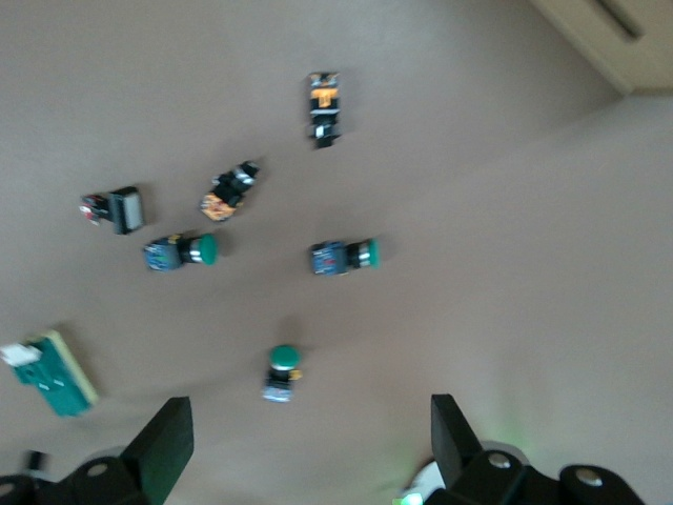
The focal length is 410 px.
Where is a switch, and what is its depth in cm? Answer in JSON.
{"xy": [51, 374], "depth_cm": 52.6}
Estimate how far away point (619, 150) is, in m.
0.482
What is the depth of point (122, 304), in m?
0.536
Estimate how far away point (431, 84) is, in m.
0.447
